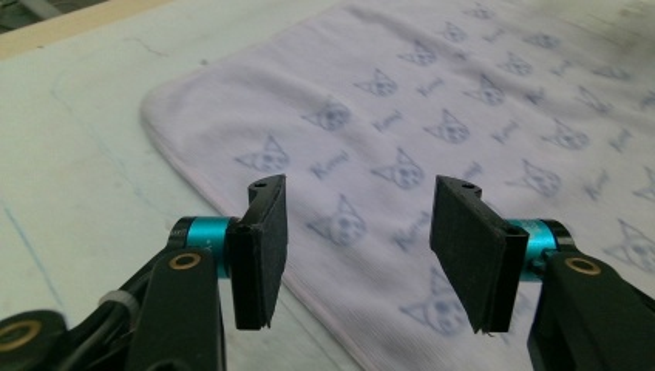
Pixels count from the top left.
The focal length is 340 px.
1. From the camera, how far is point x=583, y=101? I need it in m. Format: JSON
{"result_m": 0.245}
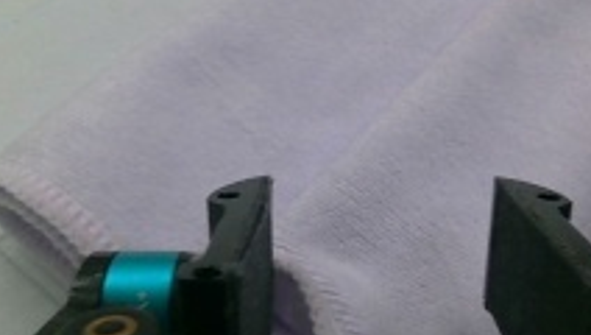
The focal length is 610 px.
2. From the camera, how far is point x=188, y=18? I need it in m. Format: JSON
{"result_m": 0.193}
